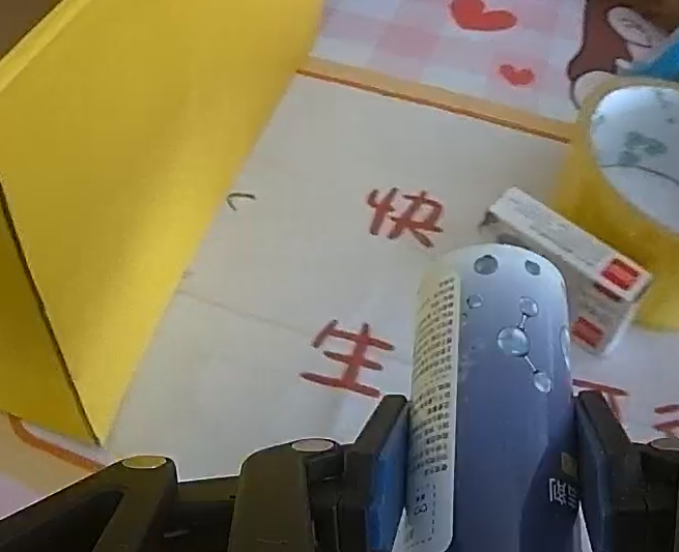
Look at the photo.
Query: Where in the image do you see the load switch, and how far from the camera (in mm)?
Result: No load switch in view, so I can't say.
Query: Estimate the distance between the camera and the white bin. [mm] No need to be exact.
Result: I'd need a view that shows the white bin, and this one doesn't.
Query: Quick one: depth of the spot at pixel (x=12, y=28) in mm? No need to be exact.
Result: 326 mm
Query: distance from camera to the blue bottle in mm? No need to be exact.
Result: 125 mm
Query: How far from the camera would you say the spot at pixel (x=336, y=435) is in mm? No need to be exact.
Result: 215 mm
